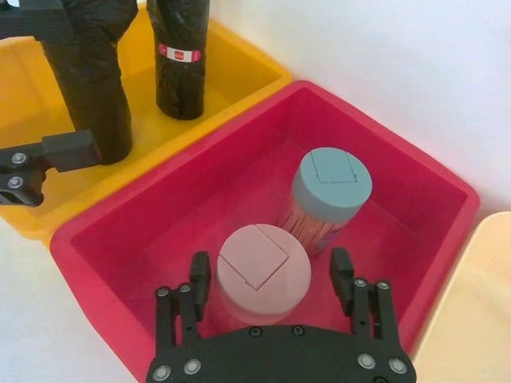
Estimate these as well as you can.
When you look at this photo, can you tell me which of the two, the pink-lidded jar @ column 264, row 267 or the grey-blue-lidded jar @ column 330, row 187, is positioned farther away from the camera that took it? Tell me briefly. It's the grey-blue-lidded jar.
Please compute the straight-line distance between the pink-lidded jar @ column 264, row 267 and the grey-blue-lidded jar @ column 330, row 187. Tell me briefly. About 7.0 centimetres.
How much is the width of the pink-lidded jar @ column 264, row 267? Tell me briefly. I'd estimate 4.8 centimetres.
